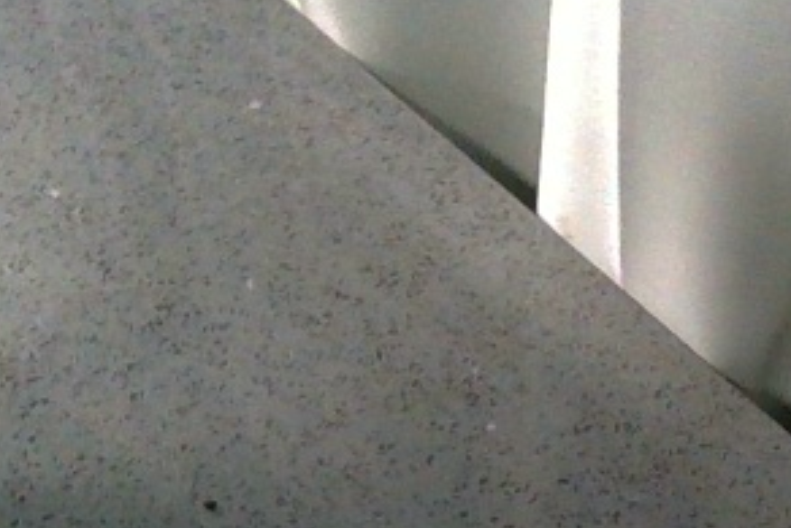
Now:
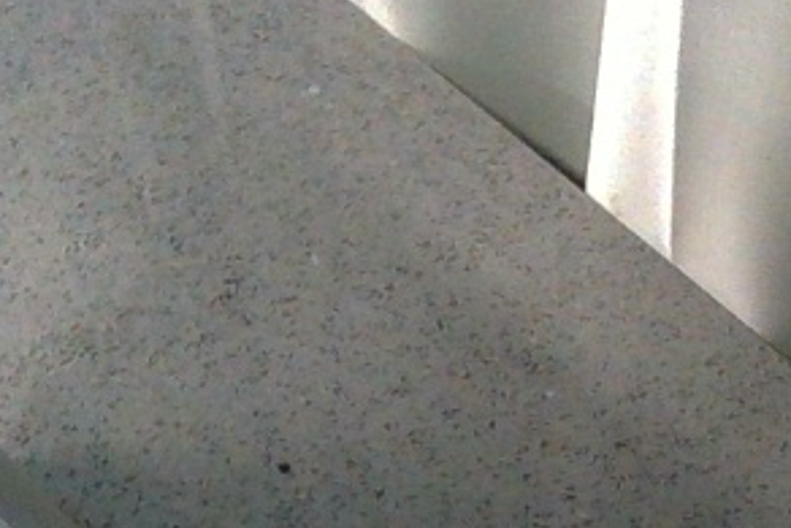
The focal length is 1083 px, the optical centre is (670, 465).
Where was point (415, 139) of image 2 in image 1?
[360, 156]
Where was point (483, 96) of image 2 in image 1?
[433, 110]
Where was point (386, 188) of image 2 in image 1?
[327, 208]
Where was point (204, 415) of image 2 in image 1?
[129, 449]
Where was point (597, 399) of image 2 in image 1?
[540, 432]
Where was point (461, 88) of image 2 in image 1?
[411, 101]
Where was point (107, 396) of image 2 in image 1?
[27, 429]
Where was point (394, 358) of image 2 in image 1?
[329, 389]
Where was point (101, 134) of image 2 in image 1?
[32, 150]
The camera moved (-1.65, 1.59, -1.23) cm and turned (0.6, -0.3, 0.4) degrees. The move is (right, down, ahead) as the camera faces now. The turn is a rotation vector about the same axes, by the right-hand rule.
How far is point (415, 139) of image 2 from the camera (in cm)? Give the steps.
Match in image 1: (360, 156)
Lens distortion: small
With the camera's turn undone = (360, 156) rotated by (-0.6, 0.3, -0.4) degrees = (365, 171)
Disparity in x = 365 - 415 = -50 px
Pixels from centre = 365 - 670 = -305 px
Depth = (focal length · move right - pixels from centre · move ahead) / disparity = (1083 · (-1.65) - (-305) · (-1.23)) / (-50) = (-1786.95 - 375.15) / (-50) = -2162.1 / (-50) = 43.2 cm
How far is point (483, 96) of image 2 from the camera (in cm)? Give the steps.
Match in image 1: (433, 110)
Lens distortion: small
With the camera's turn undone = (433, 110) rotated by (-0.6, 0.3, -0.4) degrees = (437, 125)
Disparity in x = 437 - 483 = -46 px
Pixels from centre = 437 - 670 = -233 px
Depth = (focal length · move right - pixels from centre · move ahead) / disparity = (1083 · (-1.65) - (-233) · (-1.23)) / (-46) = (-1786.95 - 286.59) / (-46) = -2073.54 / (-46) = 45.1 cm
